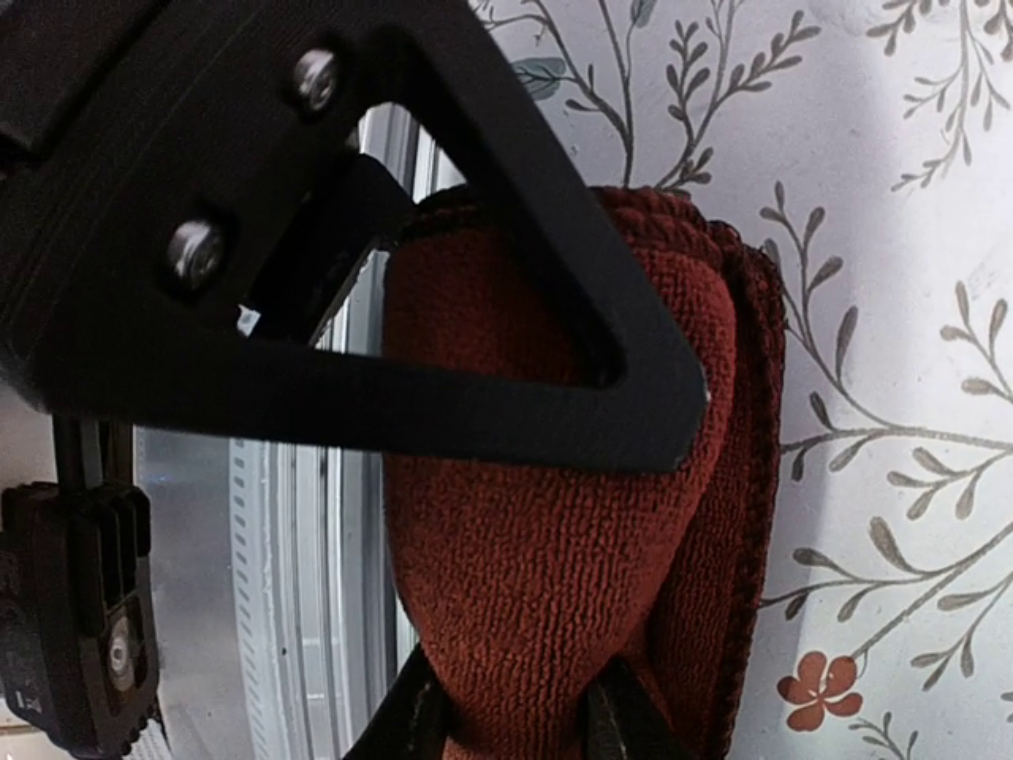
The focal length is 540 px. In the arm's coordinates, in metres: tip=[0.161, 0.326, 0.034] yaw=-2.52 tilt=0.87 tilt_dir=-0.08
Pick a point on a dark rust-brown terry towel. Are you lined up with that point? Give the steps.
Dark rust-brown terry towel: at (535, 573)
Going straight down, the gripper lands at: (604, 607)
Offset right in the picture ≈ 0.020 m (measured parallel to the ground, though from here the point appears left of the landing spot)
Offset up in the picture ≈ 0.023 m
Picture right, in the arm's axes = (cos(yaw), sin(yaw)) = (cos(-2.52), sin(-2.52)) = (-0.813, -0.582)
Picture up, in the arm's axes = (-sin(yaw), cos(yaw)) = (0.582, -0.813)
Move = offset right × picture right + offset up × picture up = 0.020 × (-0.813, -0.582) + 0.023 × (0.582, -0.813) = (-0.003, -0.030) m
Goal = tip + move = (0.161, 0.326) + (-0.003, -0.030) = (0.158, 0.296) m
Distance to move = √((-0.003)² + (-0.030)²) = 0.030 m
Lined up (within 0.02 m)? 0.030 ≥ 0.02, so no
